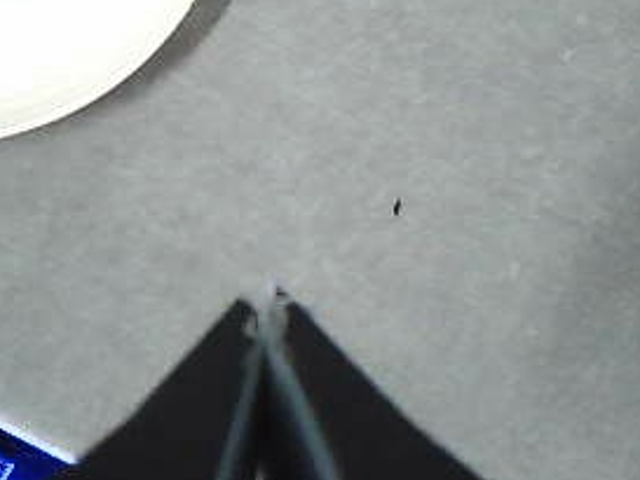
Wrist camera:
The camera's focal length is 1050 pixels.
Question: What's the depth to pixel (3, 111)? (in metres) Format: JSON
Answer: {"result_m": 0.367}

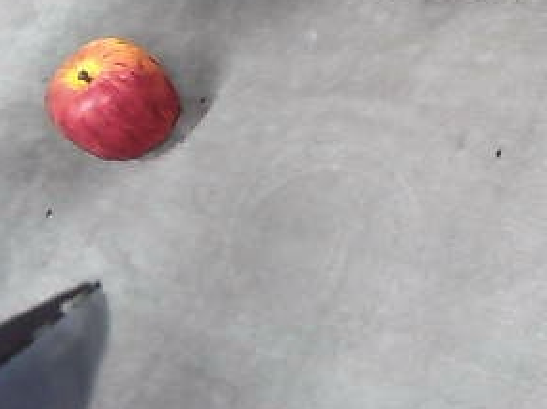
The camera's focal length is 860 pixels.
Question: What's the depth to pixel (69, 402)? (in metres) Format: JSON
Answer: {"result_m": 0.123}

